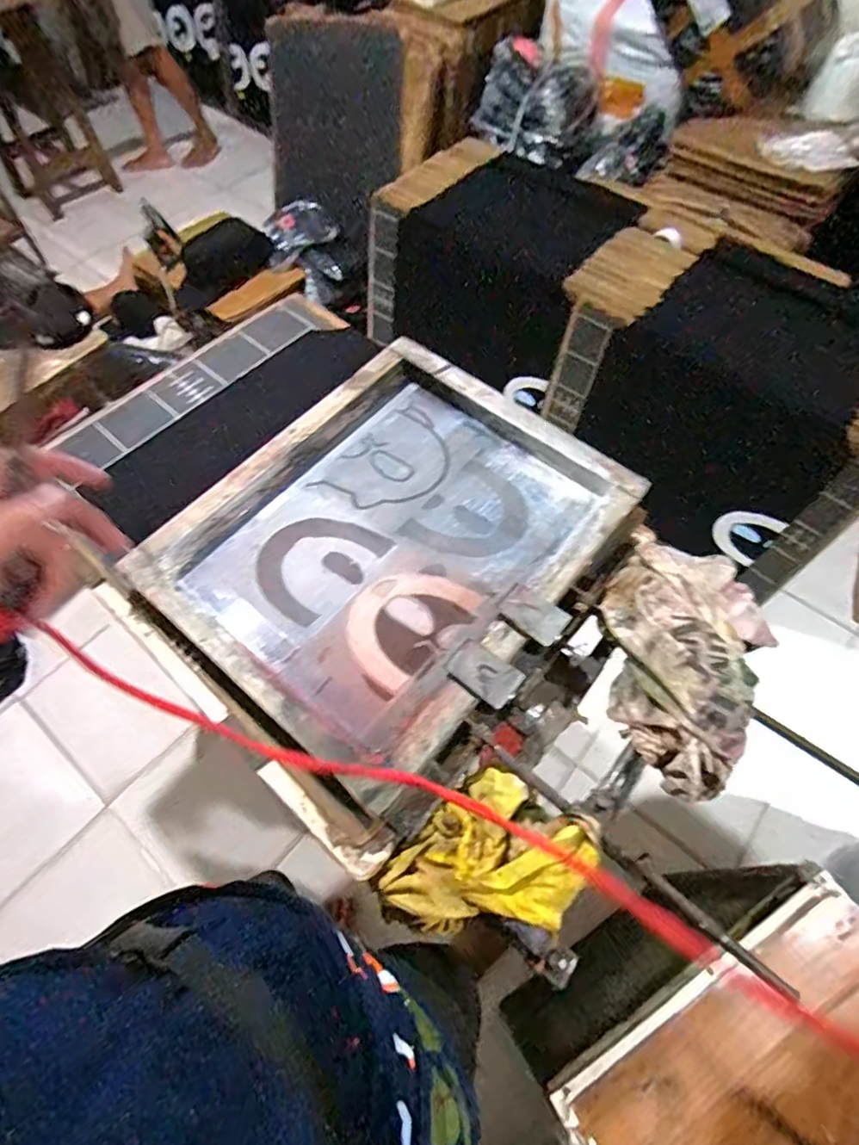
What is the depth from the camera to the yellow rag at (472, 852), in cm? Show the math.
Edges: (386, 861), (600, 861)
Real span parallel to the image plane: about 22.4 cm
Apparent span = 600 - 386 = 214 px
Focal length: about 560 px
Distance from the camera = focal length * real span / apparent span = 560 * 22.4 / 214 = 58.6 cm
